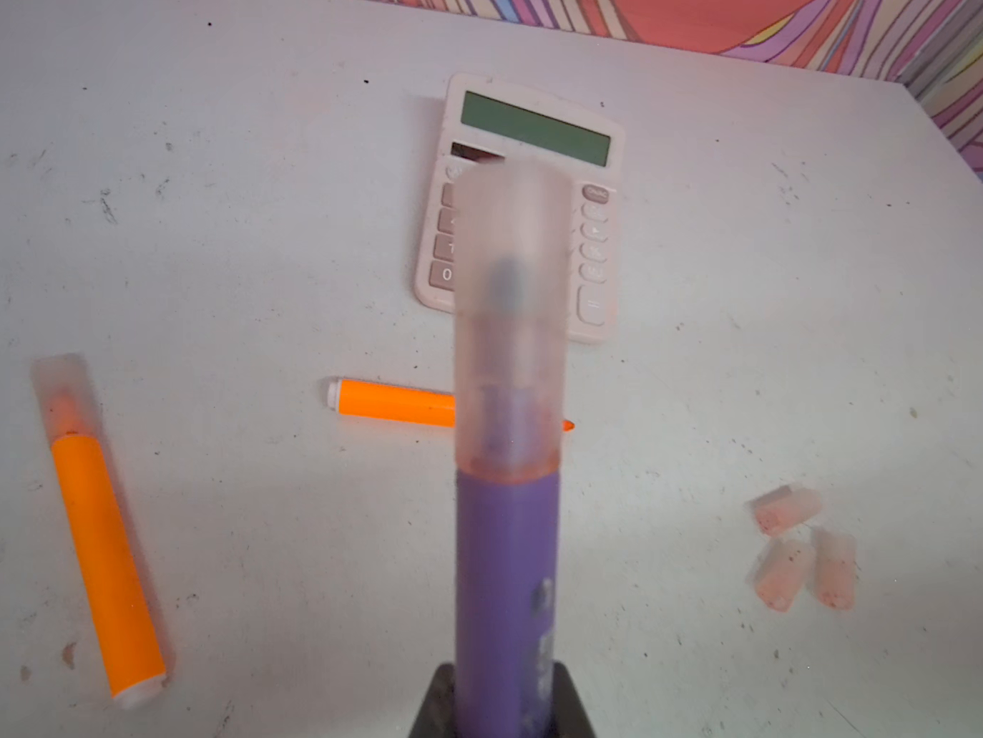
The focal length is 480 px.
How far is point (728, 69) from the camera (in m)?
0.484
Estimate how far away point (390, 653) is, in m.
0.196
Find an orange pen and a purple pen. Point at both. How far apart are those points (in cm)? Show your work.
Orange pen: at (135, 666), depth ≈ 16.3 cm
Purple pen: at (512, 198), depth ≈ 5.6 cm
Difference in the image plane ≈ 16.1 cm
Depth difference = 16.3 - 5.6 = 10.7 cm
Distance = sqrt(difference in the image plane^2 + depth difference^2) = sqrt(16.1^2 + 10.7^2) = 19.3 cm
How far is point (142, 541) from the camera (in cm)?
18.9
